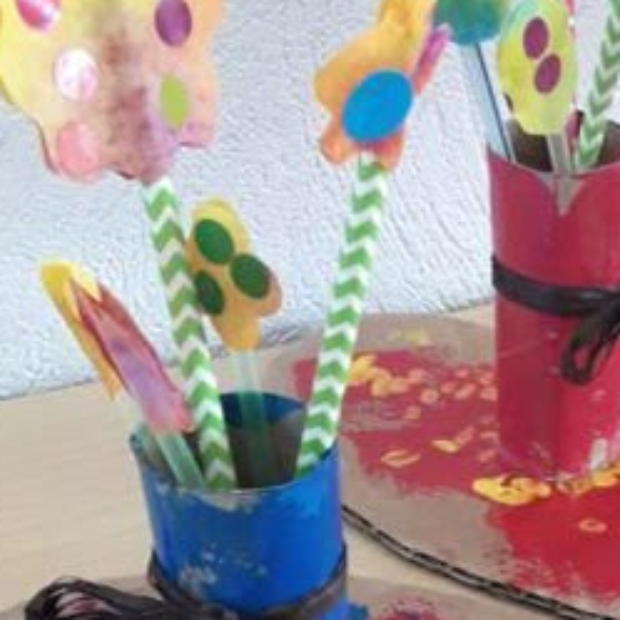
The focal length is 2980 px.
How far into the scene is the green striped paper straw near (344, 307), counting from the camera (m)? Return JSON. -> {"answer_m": 0.682}
